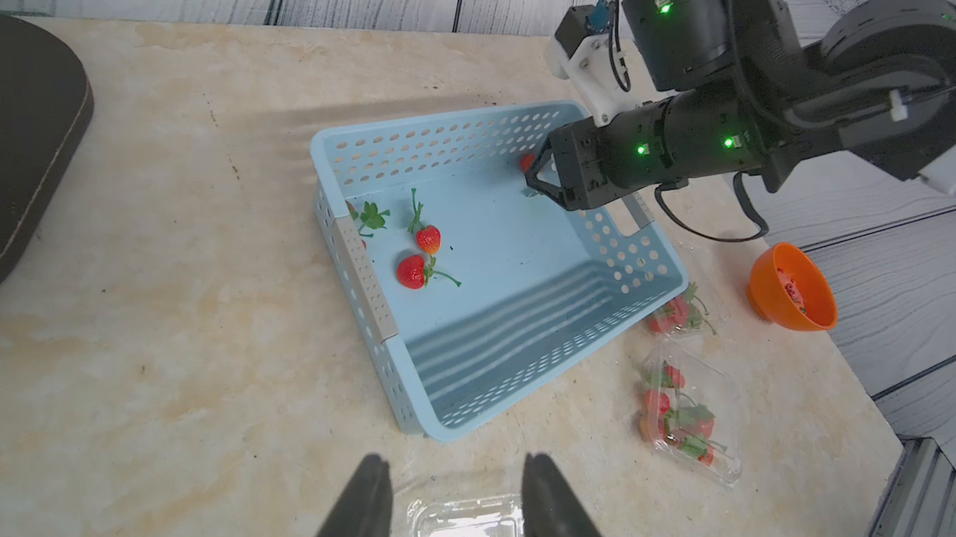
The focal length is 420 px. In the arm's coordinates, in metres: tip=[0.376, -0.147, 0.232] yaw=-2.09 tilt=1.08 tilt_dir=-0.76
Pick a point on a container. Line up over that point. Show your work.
Container: at (686, 394)
Spot straight below the gripper: (300, 488)
Error right in the image ≈ 0.366 m
Error up in the image ≈ 0.078 m
Image right, in the arm's axes = (cos(yaw), sin(yaw)) = (cos(-2.09), sin(-2.09)) = (-0.496, -0.868)
Image up, in the arm's axes = (-sin(yaw), cos(yaw)) = (0.868, -0.496)
Move = error right · image right + error up · image up = 0.366 · (-0.496, -0.868) + 0.078 · (0.868, -0.496) = (-0.114, -0.356) m
Target = tip + move = (0.376, -0.147) + (-0.114, -0.356) = (0.262, -0.503) m
Length of the move = √((-0.114)² + (-0.356)²) = 0.374 m
Lined up before the move (within 0.02 m)? 0.374 ≥ 0.02, so no
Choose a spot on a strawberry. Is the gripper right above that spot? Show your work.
Strawberry: at (416, 272)
Spot straight below the gripper: (300, 488)
Error right in the image ≈ 0.066 m
Error up in the image ≈ 0.142 m
Image right, in the arm's axes = (cos(yaw), sin(yaw)) = (cos(-2.09), sin(-2.09)) = (-0.496, -0.868)
Image up, in the arm's axes = (-sin(yaw), cos(yaw)) = (0.868, -0.496)
Move = error right · image right + error up · image up = 0.066 · (-0.496, -0.868) + 0.142 · (0.868, -0.496) = (0.091, -0.128) m
Target = tip + move = (0.376, -0.147) + (0.091, -0.128) = (0.467, -0.275) m
Length of the move = √(0.091² + (-0.128)²) = 0.157 m
Lined up (within 0.02 m)? 0.157 ≥ 0.02, so no
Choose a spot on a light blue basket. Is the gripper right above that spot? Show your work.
Light blue basket: at (562, 280)
Spot straight below the gripper: (300, 488)
Error right in the image ≈ 0.227 m
Error up in the image ≈ 0.170 m
Image right, in the arm's axes = (cos(yaw), sin(yaw)) = (cos(-2.09), sin(-2.09)) = (-0.496, -0.868)
Image up, in the arm's axes = (-sin(yaw), cos(yaw)) = (0.868, -0.496)
Move = error right · image right + error up · image up = 0.227 · (-0.496, -0.868) + 0.170 · (0.868, -0.496) = (0.035, -0.281) m
Target = tip + move = (0.376, -0.147) + (0.035, -0.281) = (0.411, -0.428) m
Length of the move = √(0.035² + (-0.281)²) = 0.283 m
Lined up (within 0.02 m)? 0.283 ≥ 0.02, so no
